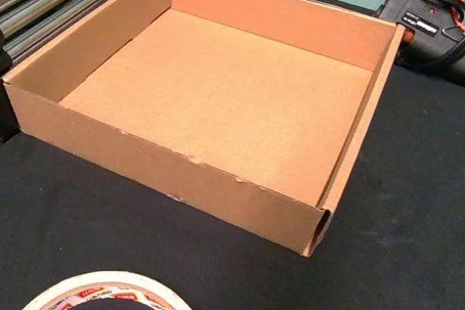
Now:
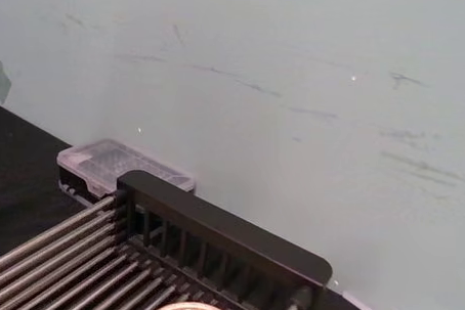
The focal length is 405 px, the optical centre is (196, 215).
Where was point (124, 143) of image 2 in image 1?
out of view
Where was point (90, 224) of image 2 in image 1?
out of view
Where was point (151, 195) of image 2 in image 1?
out of view
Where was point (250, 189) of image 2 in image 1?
out of view
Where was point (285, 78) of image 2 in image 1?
out of view
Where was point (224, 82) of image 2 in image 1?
out of view
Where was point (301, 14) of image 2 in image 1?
out of view
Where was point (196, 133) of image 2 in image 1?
out of view
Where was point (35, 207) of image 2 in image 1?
out of view
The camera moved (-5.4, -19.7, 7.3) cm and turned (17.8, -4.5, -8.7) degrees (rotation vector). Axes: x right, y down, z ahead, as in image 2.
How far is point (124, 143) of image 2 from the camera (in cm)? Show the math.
In image 1: out of view, so can't triangulate
Depth by eye ≈ 55.0 cm
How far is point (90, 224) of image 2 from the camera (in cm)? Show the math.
In image 1: out of view, so can't triangulate
Depth by eye ≈ 37.4 cm
